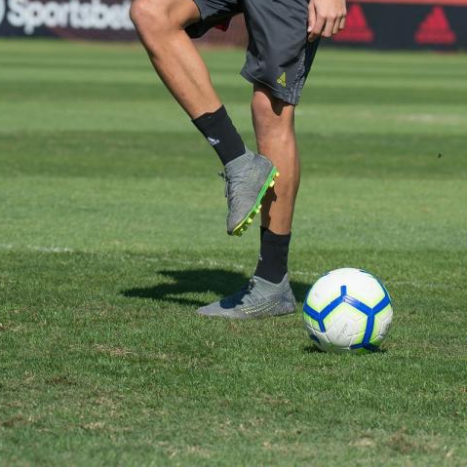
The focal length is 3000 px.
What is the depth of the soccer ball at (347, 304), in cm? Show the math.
Opposite edges: (302, 310), (393, 310)
Actual span: about 28.7 cm
Span in pixels = 393 - 302 = 91 px
Distance = focal length * actual span / span in pixels = 3000 * 28.7 / 91 = 946.2 cm
